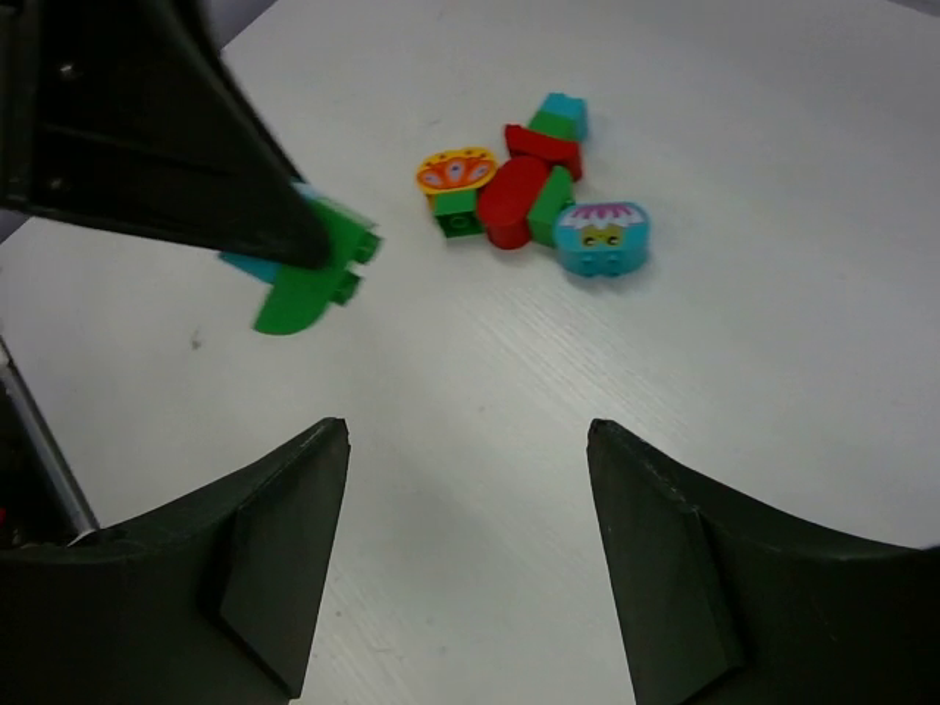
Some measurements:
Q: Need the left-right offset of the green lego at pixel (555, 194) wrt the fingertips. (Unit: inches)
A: 2.4 inches to the right
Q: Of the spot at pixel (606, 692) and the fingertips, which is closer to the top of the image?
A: the fingertips
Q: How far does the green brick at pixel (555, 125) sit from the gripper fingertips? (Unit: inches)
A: 13.2 inches
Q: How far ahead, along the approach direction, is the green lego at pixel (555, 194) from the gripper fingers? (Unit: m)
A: 0.260 meters
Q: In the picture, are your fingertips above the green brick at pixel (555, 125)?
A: no
